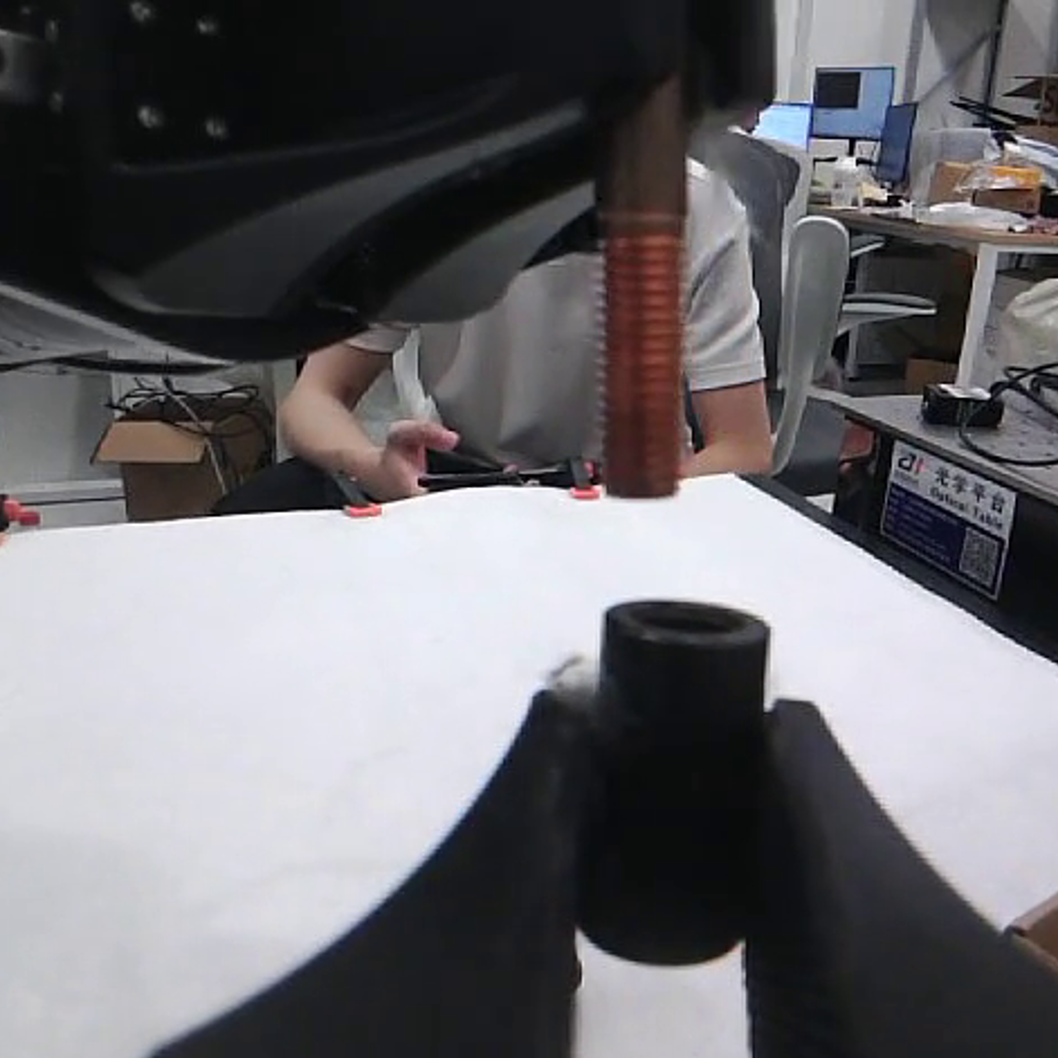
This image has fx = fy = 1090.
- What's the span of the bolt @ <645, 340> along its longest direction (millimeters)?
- 39 millimeters
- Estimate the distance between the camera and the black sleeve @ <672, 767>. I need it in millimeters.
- 107 millimeters
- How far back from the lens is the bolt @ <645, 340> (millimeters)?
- 108 millimeters
